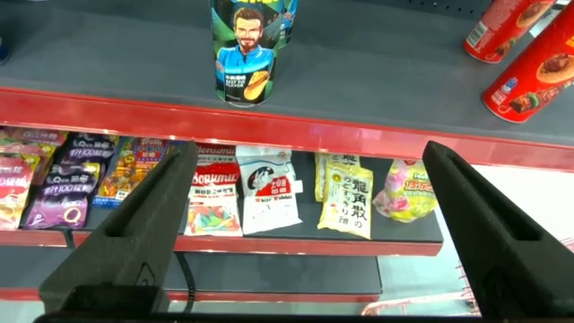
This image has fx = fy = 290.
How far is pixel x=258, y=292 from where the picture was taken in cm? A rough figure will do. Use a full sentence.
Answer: The camera is separated from pixel x=258, y=292 by 98cm.
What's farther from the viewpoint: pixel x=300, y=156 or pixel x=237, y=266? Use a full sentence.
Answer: Of pixel x=300, y=156 and pixel x=237, y=266, the camera is farther from pixel x=237, y=266.
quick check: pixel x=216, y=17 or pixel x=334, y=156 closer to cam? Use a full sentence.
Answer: Between pixel x=216, y=17 and pixel x=334, y=156, the one closer to the camera is pixel x=216, y=17.
